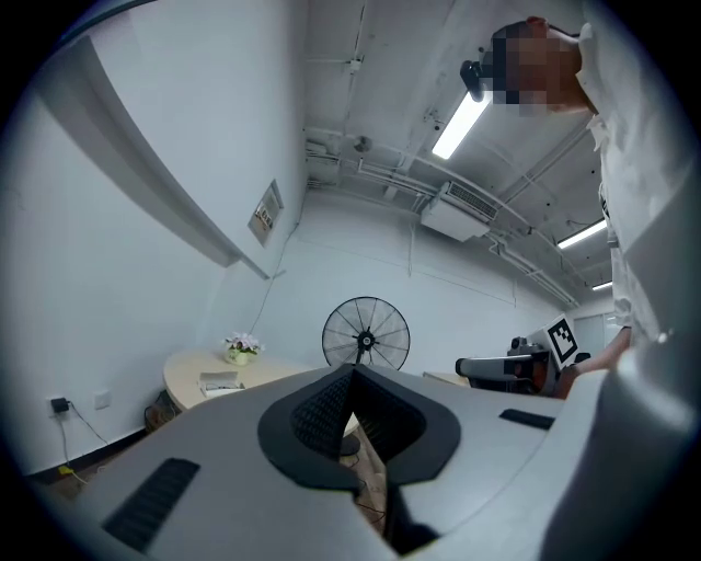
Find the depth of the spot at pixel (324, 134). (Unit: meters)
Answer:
It's about 1.61 meters away.
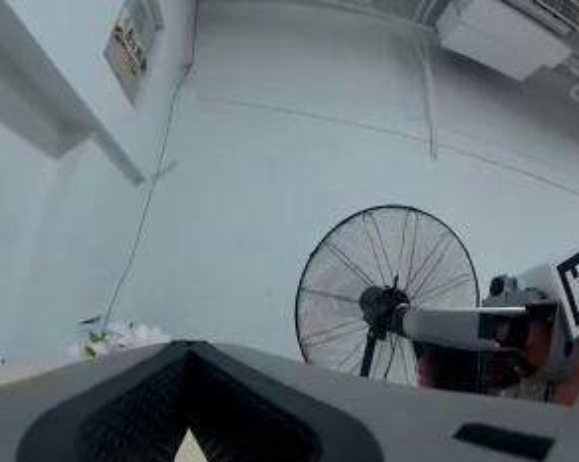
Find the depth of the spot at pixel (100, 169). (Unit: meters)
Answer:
It's about 1.03 meters away.
